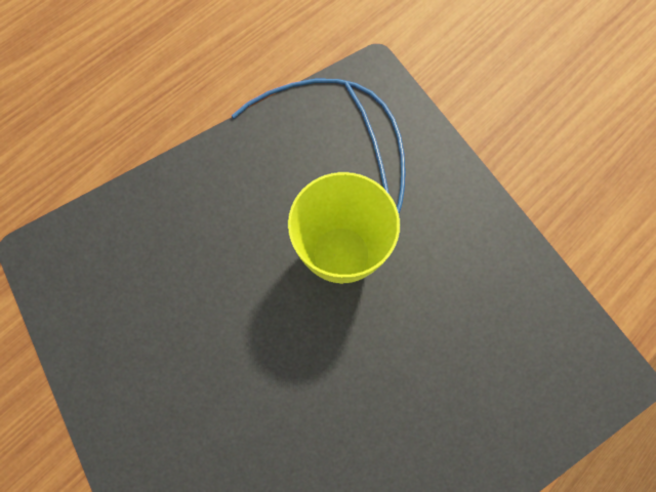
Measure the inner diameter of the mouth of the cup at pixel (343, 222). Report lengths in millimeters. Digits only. 64
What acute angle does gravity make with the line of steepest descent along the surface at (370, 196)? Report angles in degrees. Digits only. 6
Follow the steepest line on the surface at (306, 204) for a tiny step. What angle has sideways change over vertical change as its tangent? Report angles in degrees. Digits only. 6
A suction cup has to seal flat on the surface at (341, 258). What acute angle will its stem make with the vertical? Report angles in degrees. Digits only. 0
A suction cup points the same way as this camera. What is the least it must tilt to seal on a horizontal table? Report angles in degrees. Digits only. 17
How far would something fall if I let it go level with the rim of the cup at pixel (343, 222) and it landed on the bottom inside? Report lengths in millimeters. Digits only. 69
